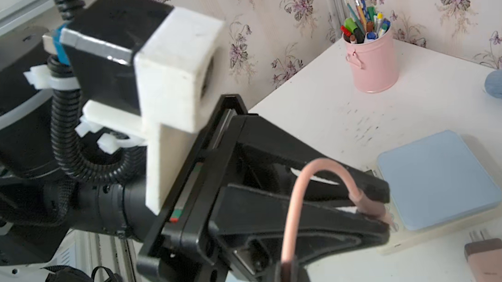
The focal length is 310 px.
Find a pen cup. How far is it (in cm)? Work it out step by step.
Pixel: (371, 58)
Endpoints: (351, 70), (395, 58)
Apparent size = √((395 − 351)² + (70 − 58)²) = 46 px
True size ≈ 8.7 cm
Distance = focal length × true size / apparent size = 310 × 8.7 / 46 = 58.6 cm
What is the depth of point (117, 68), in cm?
9.4
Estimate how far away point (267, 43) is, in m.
0.80
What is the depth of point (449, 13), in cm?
62.5
